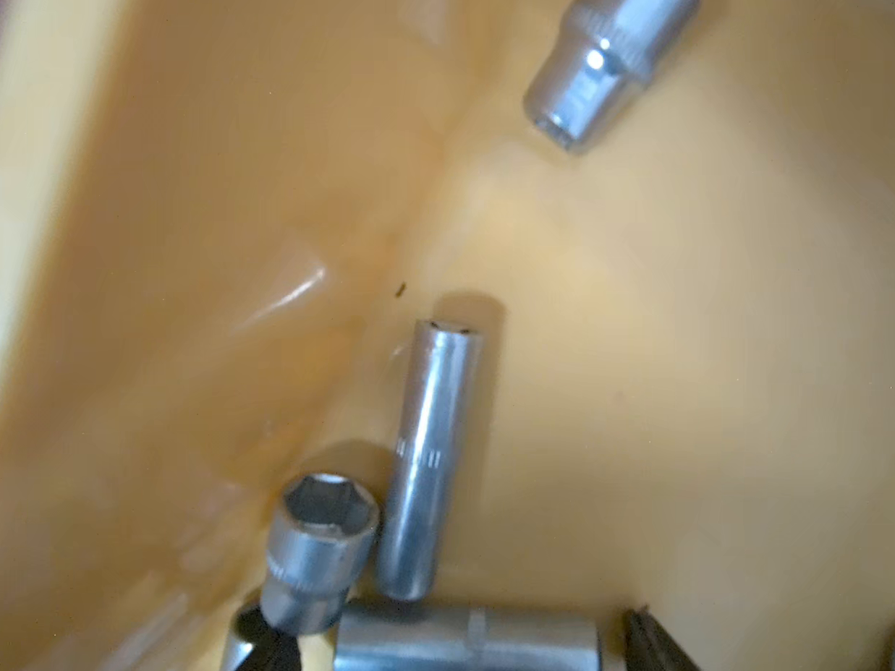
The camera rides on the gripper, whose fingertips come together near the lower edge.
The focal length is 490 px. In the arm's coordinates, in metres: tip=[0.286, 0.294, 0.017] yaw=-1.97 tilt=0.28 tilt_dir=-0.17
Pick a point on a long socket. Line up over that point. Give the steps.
Long socket: pixel (467, 654)
Where the gripper would land: (475, 651)
Gap right in the picture ≈ -0.001 m
Gap up in the picture ≈ 0.005 m
Picture right, in the arm's axes = (cos(yaw), sin(yaw)) = (cos(-1.97), sin(-1.97)) = (-0.389, -0.921)
Picture up, in the arm's axes = (-sin(yaw), cos(yaw)) = (0.921, -0.389)
Move = gap right × picture right + gap up × picture up = -0.001 × (-0.389, -0.921) + 0.005 × (0.921, -0.389) = (0.005, -0.001) m
New position = tip + move = (0.286, 0.294) + (0.005, -0.001) = (0.291, 0.293) m
Distance to move = √(0.005² + (-0.001)²) = 0.005 m
Lined up before moving (within 0.02 m)? 0.005 < 0.02, so yes
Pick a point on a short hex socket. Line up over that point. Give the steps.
Short hex socket: pixel (321, 554)
Where the gripper would land: (475, 651)
Gap right in the picture ≈ -0.026 m
Gap up in the picture ≈ 0.024 m
Picture right, in the arm's axes = (cos(yaw), sin(yaw)) = (cos(-1.97), sin(-1.97)) = (-0.389, -0.921)
Picture up, in the arm's axes = (-sin(yaw), cos(yaw)) = (0.921, -0.389)
Move = gap right × picture right + gap up × picture up = -0.026 × (-0.389, -0.921) + 0.024 × (0.921, -0.389) = (0.032, 0.015) m
New position = tip + move = (0.286, 0.294) + (0.032, 0.015) = (0.318, 0.309) m
Distance to move = √(0.032² + 0.015²) = 0.035 m
Lined up before moving (within 0.02 m)? 0.035 ≥ 0.02, so no
